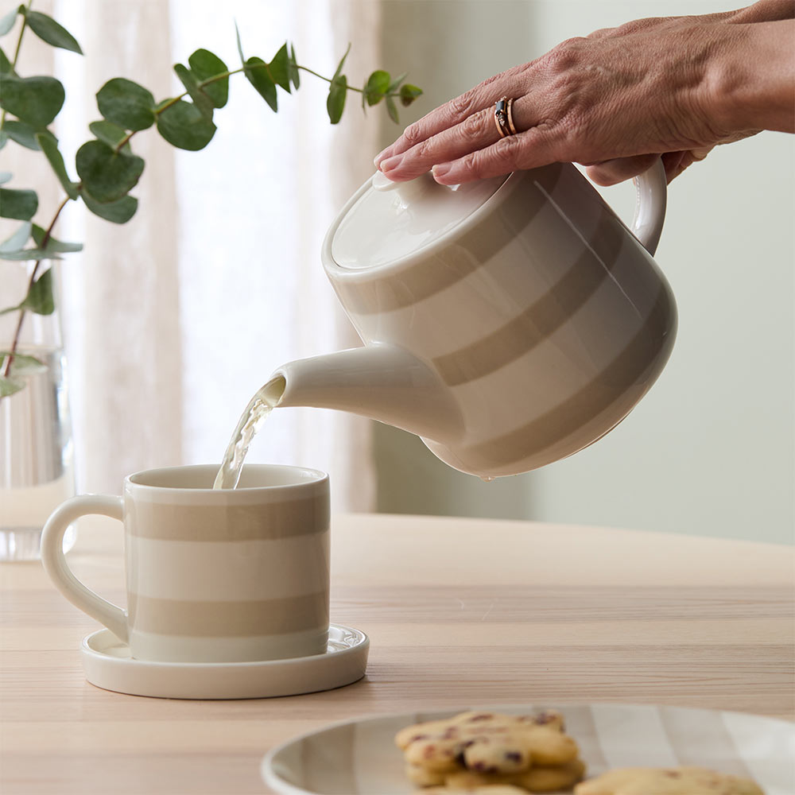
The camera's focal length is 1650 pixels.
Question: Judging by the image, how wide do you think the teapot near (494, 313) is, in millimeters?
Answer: 176 millimeters

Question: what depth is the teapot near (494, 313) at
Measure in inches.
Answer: 27 inches

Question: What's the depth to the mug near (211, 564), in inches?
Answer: 27 inches

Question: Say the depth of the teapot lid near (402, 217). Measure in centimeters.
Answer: 73 centimeters

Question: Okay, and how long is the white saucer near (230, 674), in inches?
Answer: 4 inches

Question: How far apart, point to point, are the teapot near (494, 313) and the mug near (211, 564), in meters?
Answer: 0.16 meters

